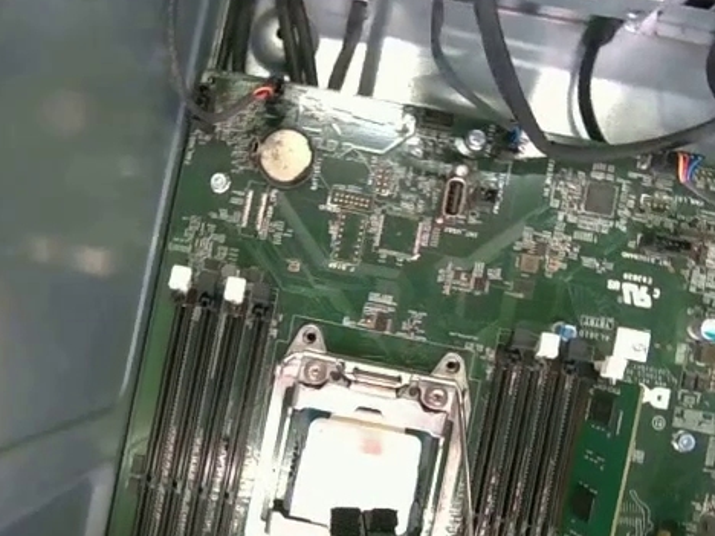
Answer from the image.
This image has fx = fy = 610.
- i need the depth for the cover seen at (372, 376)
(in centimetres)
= 22.7
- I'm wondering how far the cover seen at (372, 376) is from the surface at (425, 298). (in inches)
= 1.4
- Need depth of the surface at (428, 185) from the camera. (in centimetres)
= 23.9
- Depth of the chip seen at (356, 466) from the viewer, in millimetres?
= 222
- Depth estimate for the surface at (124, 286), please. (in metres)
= 0.207
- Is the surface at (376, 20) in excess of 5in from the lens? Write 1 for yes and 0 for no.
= 1
